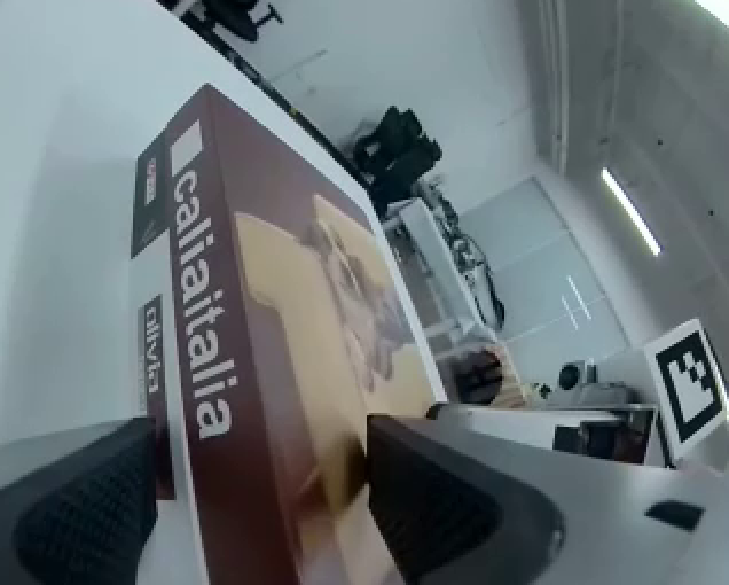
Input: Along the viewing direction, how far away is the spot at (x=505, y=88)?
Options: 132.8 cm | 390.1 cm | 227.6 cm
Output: 390.1 cm
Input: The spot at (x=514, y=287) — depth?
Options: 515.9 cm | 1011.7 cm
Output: 515.9 cm
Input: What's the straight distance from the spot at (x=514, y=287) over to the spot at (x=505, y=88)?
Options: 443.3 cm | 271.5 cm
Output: 271.5 cm
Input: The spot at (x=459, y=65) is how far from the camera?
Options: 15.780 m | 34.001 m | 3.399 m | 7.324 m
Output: 3.399 m
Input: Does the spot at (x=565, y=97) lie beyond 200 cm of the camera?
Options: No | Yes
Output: Yes
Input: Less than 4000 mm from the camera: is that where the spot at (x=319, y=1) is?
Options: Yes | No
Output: Yes
